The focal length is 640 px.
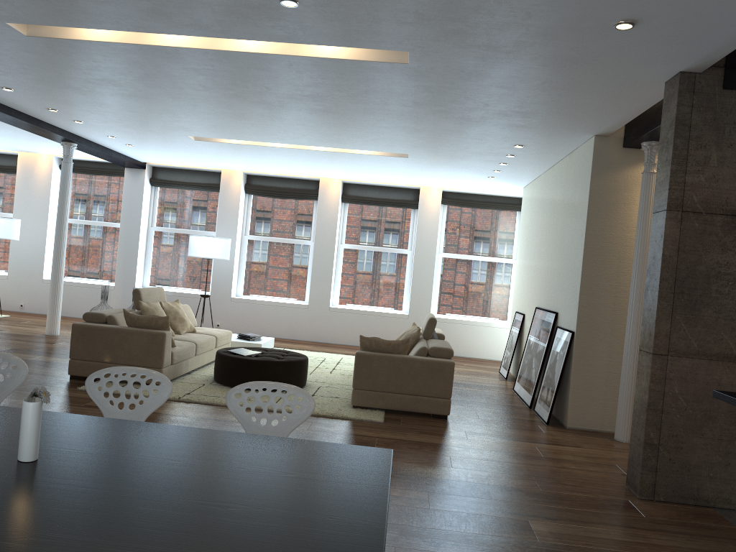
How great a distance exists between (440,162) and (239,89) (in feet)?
11.8

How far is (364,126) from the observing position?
23.2ft

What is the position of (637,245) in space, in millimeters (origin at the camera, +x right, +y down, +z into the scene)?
(2602, -295, 6145)

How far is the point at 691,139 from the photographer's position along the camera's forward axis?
174 inches

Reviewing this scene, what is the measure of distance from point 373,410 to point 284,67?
3372mm

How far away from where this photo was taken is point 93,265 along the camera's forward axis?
1230cm

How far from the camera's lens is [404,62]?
15.8ft

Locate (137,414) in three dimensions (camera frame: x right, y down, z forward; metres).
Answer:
(-1.11, 0.67, 3.07)

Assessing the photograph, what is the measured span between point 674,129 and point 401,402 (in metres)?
3.50

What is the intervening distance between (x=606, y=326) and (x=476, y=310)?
539cm

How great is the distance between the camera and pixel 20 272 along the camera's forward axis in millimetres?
12045

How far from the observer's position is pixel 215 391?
260 inches

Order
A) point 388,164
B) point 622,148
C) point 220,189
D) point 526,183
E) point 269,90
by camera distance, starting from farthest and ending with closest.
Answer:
point 220,189, point 526,183, point 388,164, point 622,148, point 269,90

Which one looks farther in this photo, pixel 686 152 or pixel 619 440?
pixel 619 440

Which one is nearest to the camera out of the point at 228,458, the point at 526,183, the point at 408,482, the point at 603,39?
the point at 228,458

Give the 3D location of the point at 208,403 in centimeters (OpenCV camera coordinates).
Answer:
(-152, 122, 609)

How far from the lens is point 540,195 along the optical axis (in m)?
9.01

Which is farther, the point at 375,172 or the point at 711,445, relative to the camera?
the point at 375,172

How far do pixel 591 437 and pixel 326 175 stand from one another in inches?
260

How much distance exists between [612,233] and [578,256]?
0.41 metres

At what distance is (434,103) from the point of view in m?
5.83

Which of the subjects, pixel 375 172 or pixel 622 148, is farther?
pixel 375 172

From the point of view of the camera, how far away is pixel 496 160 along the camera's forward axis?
8333 millimetres
